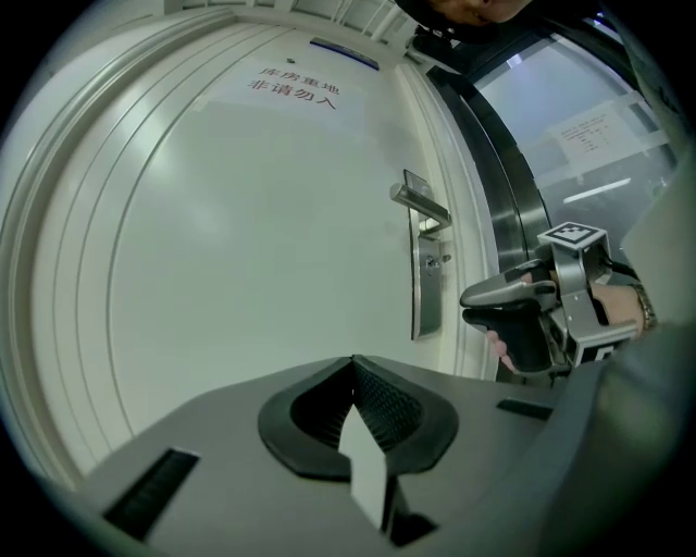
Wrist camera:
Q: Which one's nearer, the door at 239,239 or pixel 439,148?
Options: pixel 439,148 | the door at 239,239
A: the door at 239,239
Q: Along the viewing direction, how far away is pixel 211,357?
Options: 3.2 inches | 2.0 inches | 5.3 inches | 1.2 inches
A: 5.3 inches
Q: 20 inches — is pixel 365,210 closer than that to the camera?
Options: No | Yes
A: Yes
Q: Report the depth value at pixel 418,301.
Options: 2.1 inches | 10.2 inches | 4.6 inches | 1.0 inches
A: 10.2 inches
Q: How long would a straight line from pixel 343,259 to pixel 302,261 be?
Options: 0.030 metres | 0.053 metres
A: 0.053 metres
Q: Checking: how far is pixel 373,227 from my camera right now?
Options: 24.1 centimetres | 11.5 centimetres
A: 24.1 centimetres
